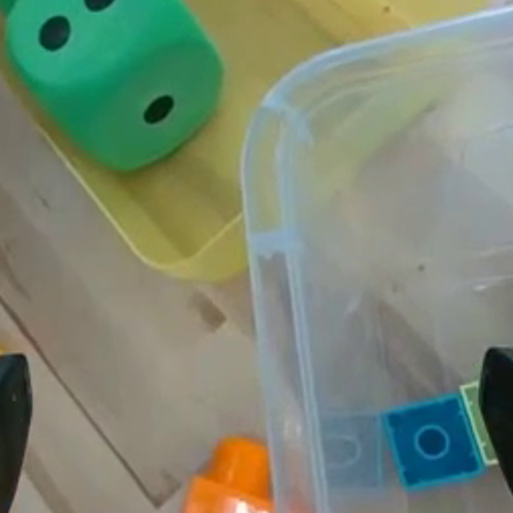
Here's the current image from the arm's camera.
Operator: If the arm must approach the green block at [116, 59] from the side without crossing over the smaller blue block at [426, 424] in the image, should it come from the left or right?
Robot: left
Operator: Reading the image from its top edge downward, does the green block at [116, 59] come after the smaller blue block at [426, 424]?
Robot: no
Operator: Two boxes are each made to snugly fit one item, the smaller blue block at [426, 424] or the green block at [116, 59]. Which box is made for the green block at [116, 59], the bigger box or the smaller box?
Robot: the bigger box
Operator: A robot computes the horizontal offset from the green block at [116, 59] to the smaller blue block at [426, 424] in image pixels, with x increasing rightward. Is that offset negative or positive?
Robot: positive
Operator: If you spun the picture half a turn, which of the green block at [116, 59] or the smaller blue block at [426, 424] would sit lower in the frame?
Robot: the green block
Operator: If you resized a life-size image of the smaller blue block at [426, 424] to match the actual dimensions of the green block at [116, 59], would you be shrinking it?
Robot: no
